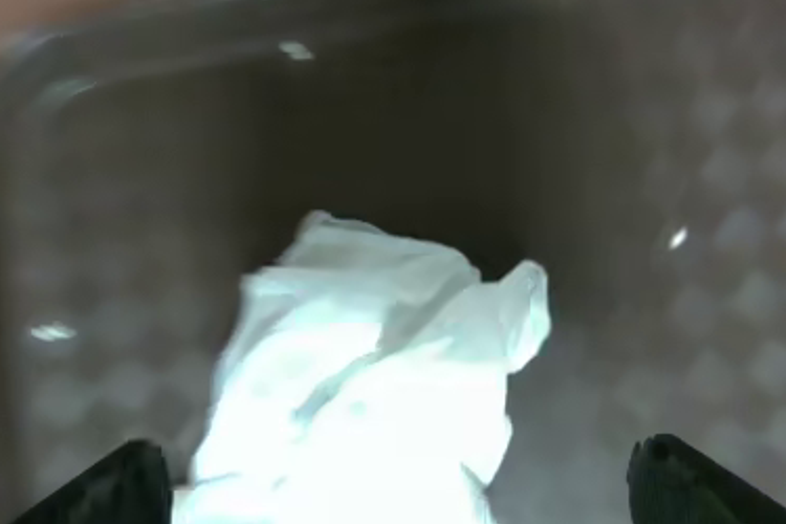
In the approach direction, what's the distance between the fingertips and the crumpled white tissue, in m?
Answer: Roughly 0.055 m ahead of the tips.
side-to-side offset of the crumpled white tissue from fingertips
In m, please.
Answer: Should be 0.005 m left.
